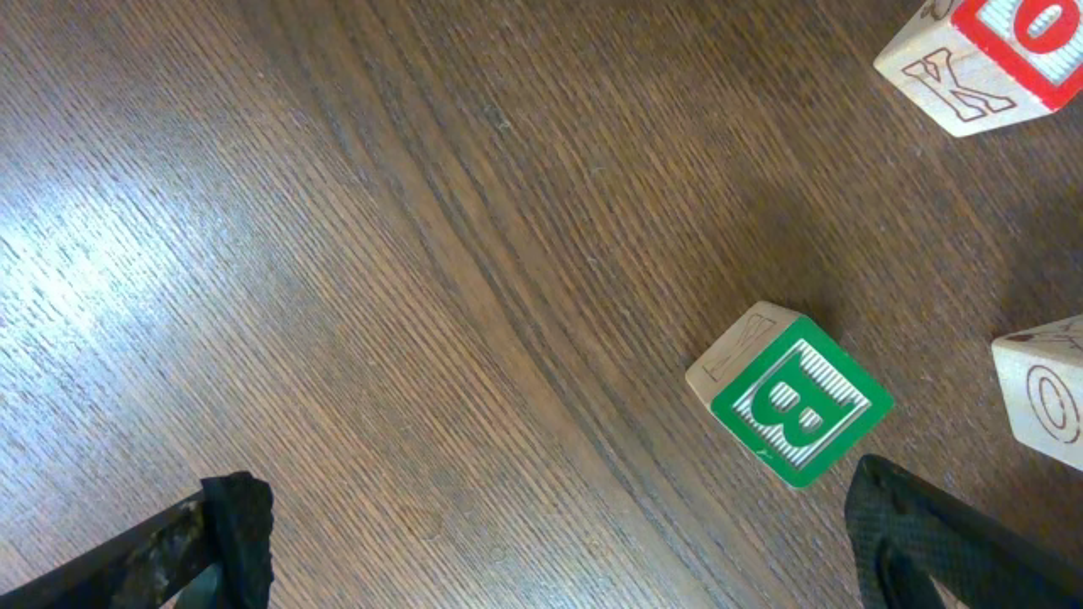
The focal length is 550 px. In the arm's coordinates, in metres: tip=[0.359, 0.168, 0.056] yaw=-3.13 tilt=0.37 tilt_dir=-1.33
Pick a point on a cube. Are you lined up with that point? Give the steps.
Cube: at (1036, 354)
Where the gripper would land: (565, 378)
Offset right in the image ≈ 0.147 m
Offset up in the image ≈ 0.013 m
Image right, in the arm's axes = (cos(yaw), sin(yaw)) = (cos(-3.13), sin(-3.13)) = (-1.000, -0.012)
Image up, in the arm's axes = (-sin(yaw), cos(yaw)) = (0.012, -1.000)
Move = offset right × image right + offset up × image up = 0.147 × (-1.000, -0.012) + 0.013 × (0.012, -1.000) = (-0.147, -0.015) m
Goal = tip + move = (0.359, 0.168) + (-0.147, -0.015) = (0.212, 0.153) m
Distance to move = √((-0.147)² + (-0.015)²) = 0.148 m
Lined up (within 0.02 m)? 0.148 ≥ 0.02, so no
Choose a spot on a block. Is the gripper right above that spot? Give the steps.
Block: at (984, 58)
Where the gripper would land: (565, 378)
Offset right in the image ≈ 0.111 m
Offset up in the image ≈ 0.096 m
Image right, in the arm's axes = (cos(yaw), sin(yaw)) = (cos(-3.13), sin(-3.13)) = (-1.000, -0.012)
Image up, in the arm's axes = (-sin(yaw), cos(yaw)) = (0.012, -1.000)
Move = offset right × image right + offset up × image up = 0.111 × (-1.000, -0.012) + 0.096 × (0.012, -1.000) = (-0.110, -0.097) m
Goal = tip + move = (0.359, 0.168) + (-0.110, -0.097) = (0.249, 0.071) m
Distance to move = √((-0.110)² + (-0.097)²) = 0.147 m
Lined up (within 0.02 m)? 0.147 ≥ 0.02, so no
